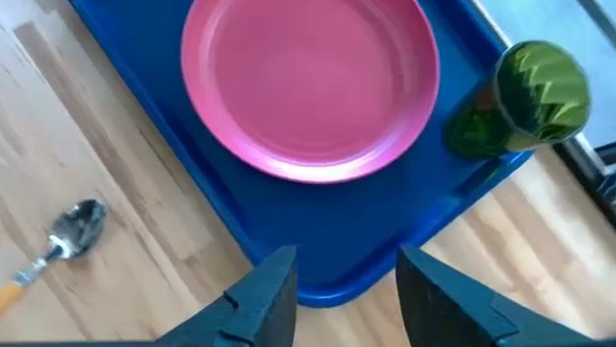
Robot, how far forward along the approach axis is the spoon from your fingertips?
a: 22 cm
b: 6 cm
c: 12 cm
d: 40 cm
a

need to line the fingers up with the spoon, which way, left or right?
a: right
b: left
b

